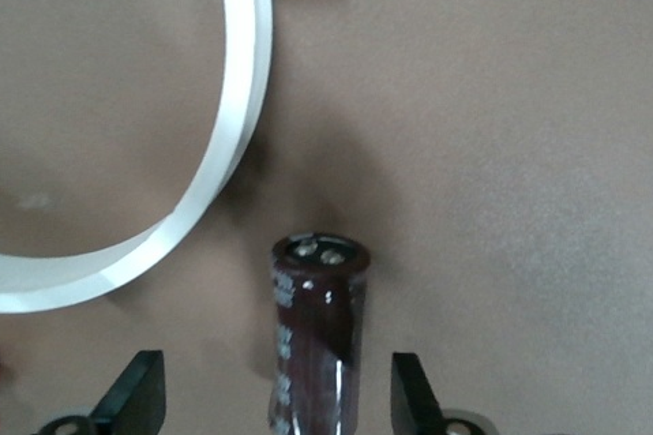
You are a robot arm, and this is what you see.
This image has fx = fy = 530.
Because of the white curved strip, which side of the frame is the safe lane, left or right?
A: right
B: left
A
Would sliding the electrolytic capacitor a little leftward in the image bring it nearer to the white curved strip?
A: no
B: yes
B
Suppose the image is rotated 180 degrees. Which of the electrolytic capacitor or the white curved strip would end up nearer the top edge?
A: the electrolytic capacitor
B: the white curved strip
A
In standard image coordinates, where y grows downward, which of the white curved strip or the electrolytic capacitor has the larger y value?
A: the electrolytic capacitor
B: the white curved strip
A
